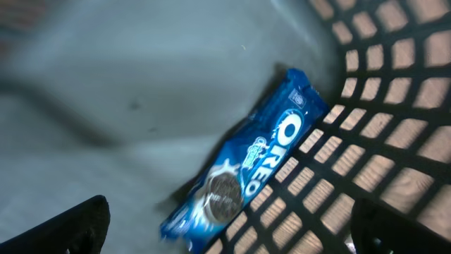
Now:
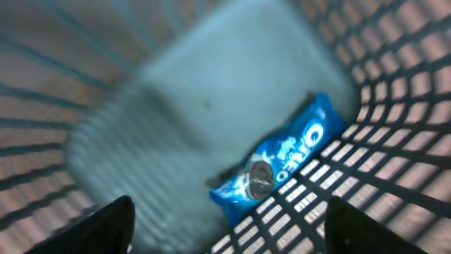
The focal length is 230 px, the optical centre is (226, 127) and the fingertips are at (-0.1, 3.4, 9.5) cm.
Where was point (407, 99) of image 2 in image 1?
[418, 70]
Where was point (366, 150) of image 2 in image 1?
[364, 146]
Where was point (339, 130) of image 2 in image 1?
[320, 114]
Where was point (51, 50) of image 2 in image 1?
out of view
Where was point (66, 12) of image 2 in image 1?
out of view
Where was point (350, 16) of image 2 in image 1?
out of view
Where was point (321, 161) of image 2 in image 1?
[301, 161]
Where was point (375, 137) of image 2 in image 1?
[372, 126]
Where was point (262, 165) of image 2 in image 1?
[225, 179]
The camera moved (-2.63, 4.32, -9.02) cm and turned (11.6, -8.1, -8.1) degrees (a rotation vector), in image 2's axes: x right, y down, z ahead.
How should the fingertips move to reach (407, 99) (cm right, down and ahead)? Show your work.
In image 1: (418, 70)
Lens distortion: small
With the camera's turn undone = (418, 70) rotated by (-11.6, 8.1, 8.1) degrees = (480, 146)
Parallax in x = 480 - 407 = 73 px
Pixels from centre = 480 - 226 = 254 px
Depth = (focal length * move right - pixels from centre * move ahead) / parallax = (230 * (-2.63) - 254 * (-9.02)) / 73 = (-604.9 - (-2291.08)) / 73 = 1686.18 / 73 = 23.1 cm
Right of the camera ≈ 18.5 cm
Down from the camera ≈ -2.8 cm
From the fingertips = (right, down, depth) - fingertips = (18.5, -2.8, 23.1) - (-0.1, 3.4, 9.5) = (18.6, -6.2, 13.6) cm
If I closed now, would that point be between the fingertips? no
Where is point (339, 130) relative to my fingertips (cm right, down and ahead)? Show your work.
In image 1: (320, 114)
Lens distortion: small
With the camera's turn undone = (320, 114) rotated by (-11.6, 8.1, 8.1) degrees = (360, 179)
Parallax in y = 179 - 130 = 49 px
Pixels from centre = 179 - 127 = 52 px
Depth = (focal length * move down - pixels from centre * move ahead) / parallax = (230 * 4.32 - 52 * (-9.02)) / 49 = (993.6 - (-469.04)) / 49 = 1462.64 / 49 = 29.8 cm
Right of the camera = (x - centre x) * depth / focal length = (339 - 226) * 29.8 / 230 = 14.6 cm
Down from the camera = (y - centre y) * depth / focal length = (130 - 127) * 29.8 / 230 = 0.4 cm
From the fingertips = (right, down, depth) - fingertips = (14.6, 0.4, 29.8) - (-0.1, 3.4, 9.5) = (14.7, -3.0, 20.3) cm
If I closed now, would that point be between the fingertips? no
